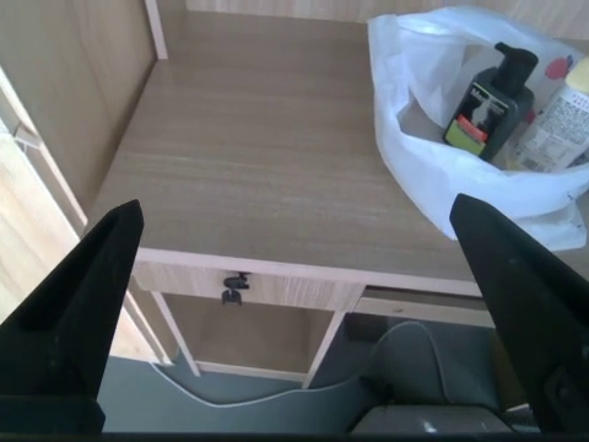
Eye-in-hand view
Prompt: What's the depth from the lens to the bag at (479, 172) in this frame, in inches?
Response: 14.0in from the camera.

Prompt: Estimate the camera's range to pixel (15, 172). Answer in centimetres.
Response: The camera is 37.2cm from pixel (15, 172).

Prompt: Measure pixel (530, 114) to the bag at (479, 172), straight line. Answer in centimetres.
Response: approx 24.0cm

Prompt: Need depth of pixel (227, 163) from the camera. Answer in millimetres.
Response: Estimated at 475mm.

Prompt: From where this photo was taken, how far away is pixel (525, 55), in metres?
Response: About 0.424m.

